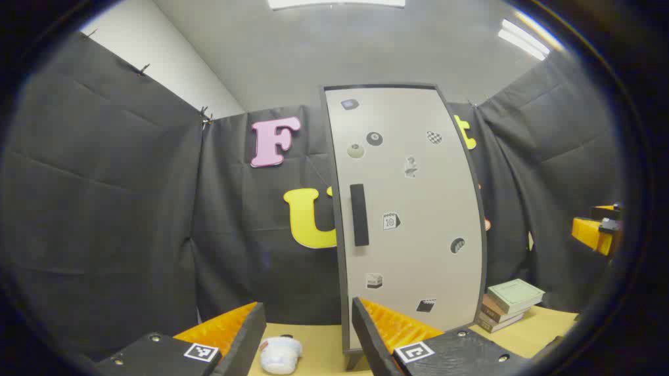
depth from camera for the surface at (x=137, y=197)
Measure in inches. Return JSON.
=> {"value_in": 23.8}
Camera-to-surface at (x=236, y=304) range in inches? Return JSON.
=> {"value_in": 31.8}
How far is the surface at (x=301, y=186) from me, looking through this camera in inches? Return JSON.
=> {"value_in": 40.3}
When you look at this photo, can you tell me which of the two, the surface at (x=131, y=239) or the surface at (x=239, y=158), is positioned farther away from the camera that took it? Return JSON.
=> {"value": "surface at (x=239, y=158)"}
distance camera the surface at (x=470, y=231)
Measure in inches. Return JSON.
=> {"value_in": 16.4}
